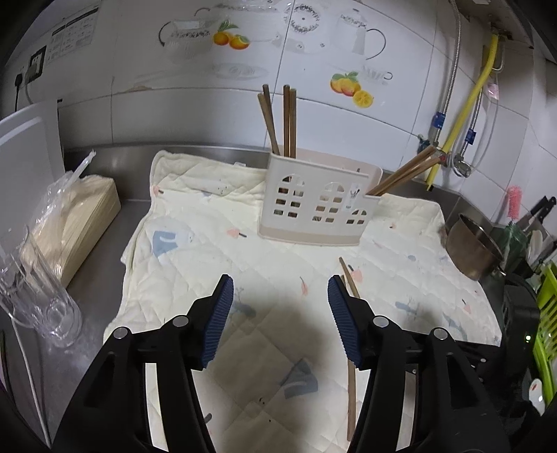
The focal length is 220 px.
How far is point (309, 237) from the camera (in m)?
0.357
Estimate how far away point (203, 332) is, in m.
0.070
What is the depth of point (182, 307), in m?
0.222
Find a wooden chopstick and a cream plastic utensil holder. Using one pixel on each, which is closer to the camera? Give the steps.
Wooden chopstick: pixel (292, 92), depth ~ 19.7 cm
Cream plastic utensil holder: pixel (314, 203), depth ~ 31.8 cm
Compare the depths: 19.7 < 31.8
Answer: wooden chopstick
